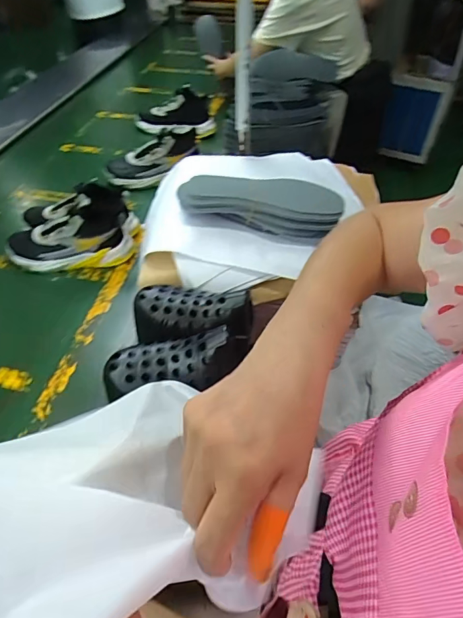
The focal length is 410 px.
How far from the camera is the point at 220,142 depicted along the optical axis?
1210 mm

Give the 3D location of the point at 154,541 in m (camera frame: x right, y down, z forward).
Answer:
(-0.040, 0.122, 0.214)

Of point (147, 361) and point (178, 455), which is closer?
point (178, 455)

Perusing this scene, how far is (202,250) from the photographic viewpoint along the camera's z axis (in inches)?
24.37

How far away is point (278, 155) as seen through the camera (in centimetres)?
82.7

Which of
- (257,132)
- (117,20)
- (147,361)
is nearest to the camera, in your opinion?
(147,361)

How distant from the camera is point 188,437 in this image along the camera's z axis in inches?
9.44

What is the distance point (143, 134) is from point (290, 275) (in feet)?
3.63

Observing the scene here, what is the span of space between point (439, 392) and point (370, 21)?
2.09m

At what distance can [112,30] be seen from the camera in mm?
2129

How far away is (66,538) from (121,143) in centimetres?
144.7

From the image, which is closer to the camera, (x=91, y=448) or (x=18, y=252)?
(x=91, y=448)

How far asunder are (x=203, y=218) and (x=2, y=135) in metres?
1.05

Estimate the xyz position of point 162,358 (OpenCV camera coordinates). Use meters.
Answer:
(-0.078, 0.056, 0.464)

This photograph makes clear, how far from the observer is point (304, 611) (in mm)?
346

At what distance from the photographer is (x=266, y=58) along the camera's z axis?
125.1 cm

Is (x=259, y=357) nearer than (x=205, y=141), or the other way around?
(x=259, y=357)

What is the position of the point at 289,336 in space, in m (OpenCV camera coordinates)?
(0.038, 0.018, 0.271)

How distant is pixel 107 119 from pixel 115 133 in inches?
3.43

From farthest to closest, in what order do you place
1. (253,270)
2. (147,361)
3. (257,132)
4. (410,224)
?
(257,132)
(253,270)
(147,361)
(410,224)

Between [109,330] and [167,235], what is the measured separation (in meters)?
0.29

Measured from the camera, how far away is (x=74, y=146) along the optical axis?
1.34m

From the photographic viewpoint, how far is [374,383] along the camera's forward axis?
1.10 metres
